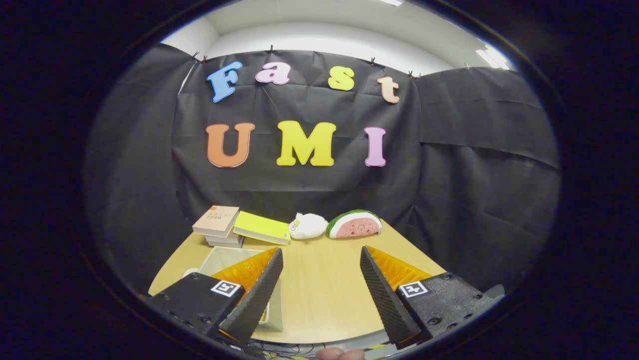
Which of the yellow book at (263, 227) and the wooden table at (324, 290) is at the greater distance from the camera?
the yellow book

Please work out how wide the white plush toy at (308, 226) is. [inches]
7.7 in

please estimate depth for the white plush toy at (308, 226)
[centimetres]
74.3 cm

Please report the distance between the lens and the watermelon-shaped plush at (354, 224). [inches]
30.8 in

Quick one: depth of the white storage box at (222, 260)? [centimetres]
38.9 cm

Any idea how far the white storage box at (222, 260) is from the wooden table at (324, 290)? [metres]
0.351 m

